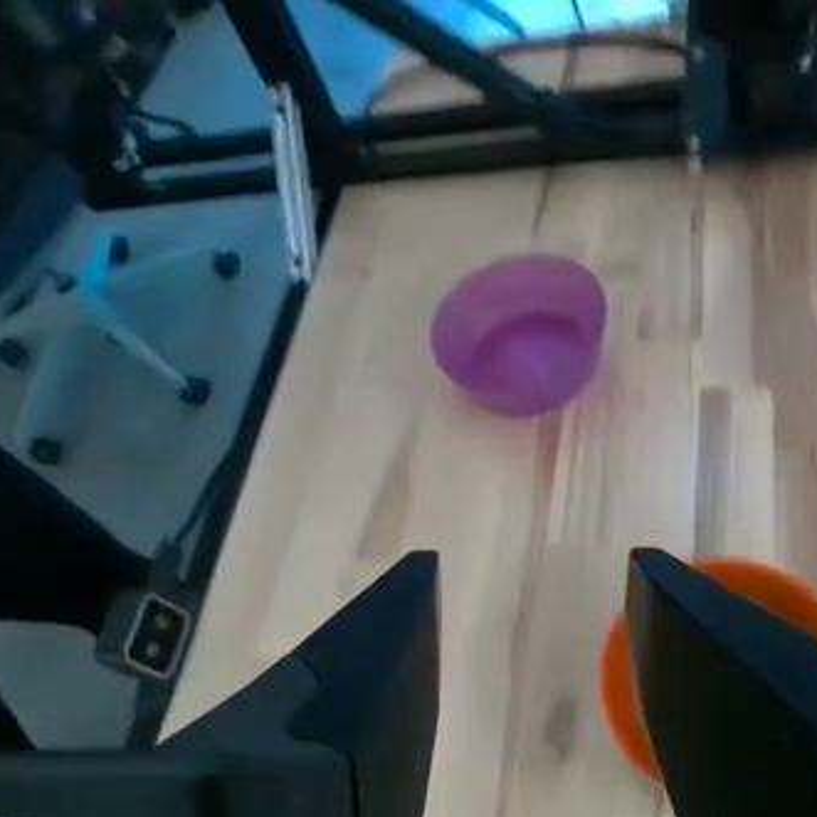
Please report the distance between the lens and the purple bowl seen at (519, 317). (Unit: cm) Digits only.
59.0
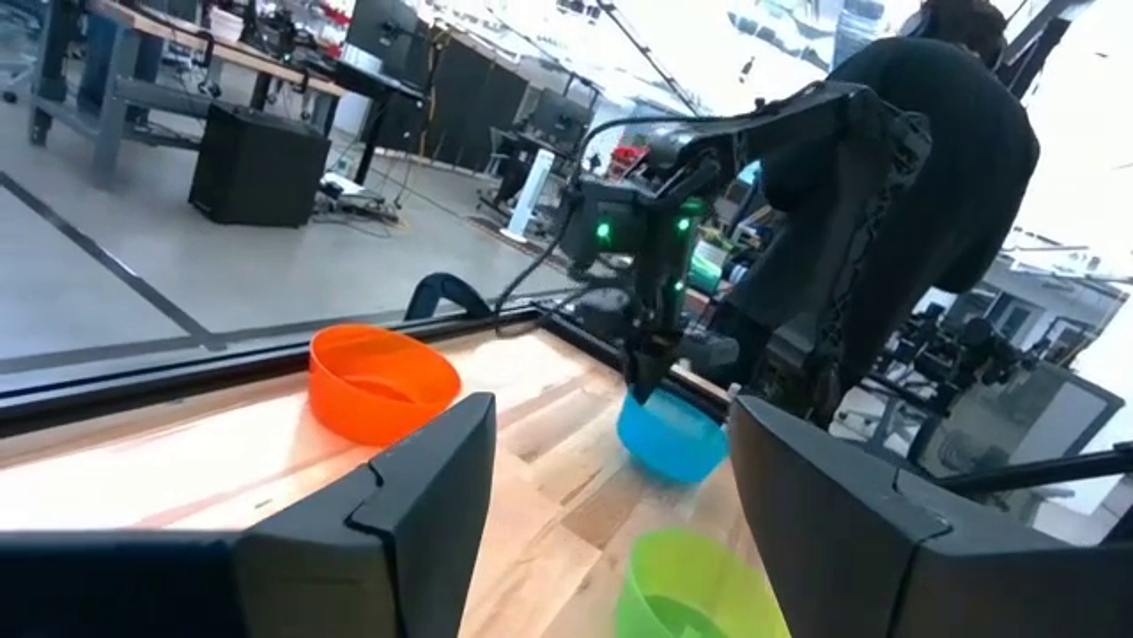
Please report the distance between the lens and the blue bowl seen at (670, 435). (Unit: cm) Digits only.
54.2
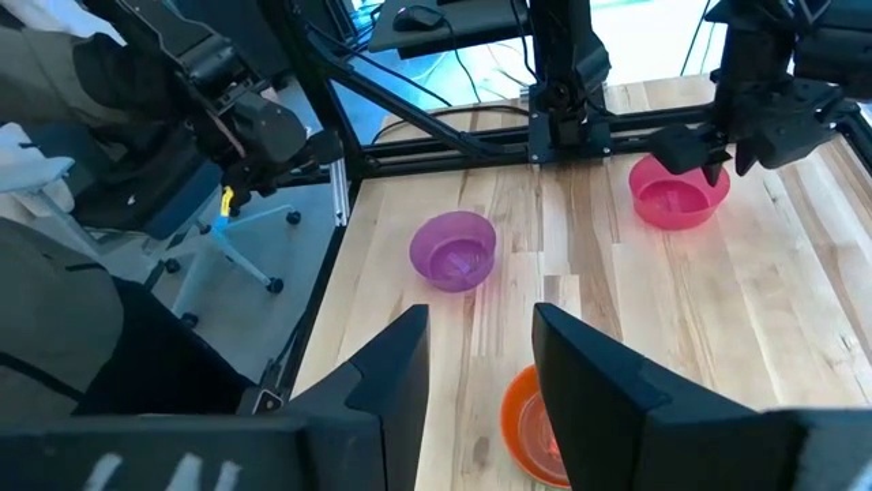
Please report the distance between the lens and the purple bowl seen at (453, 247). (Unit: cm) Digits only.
64.8
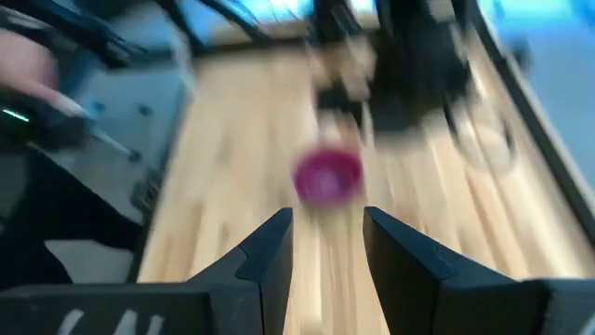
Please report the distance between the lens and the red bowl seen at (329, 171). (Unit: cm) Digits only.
55.1
